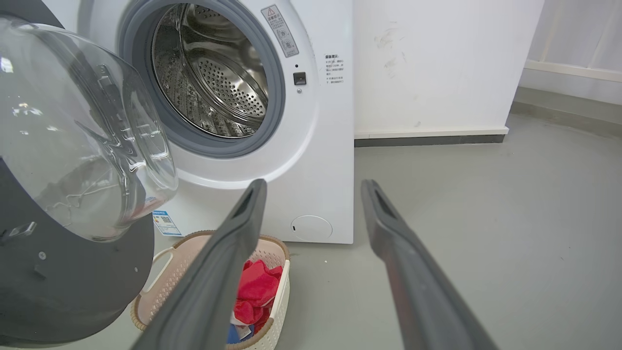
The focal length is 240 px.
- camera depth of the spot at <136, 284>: 29 centimetres
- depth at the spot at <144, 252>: 32 centimetres
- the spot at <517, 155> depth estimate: 95 centimetres
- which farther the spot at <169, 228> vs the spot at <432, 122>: the spot at <432, 122>
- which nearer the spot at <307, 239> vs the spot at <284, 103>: the spot at <284, 103>
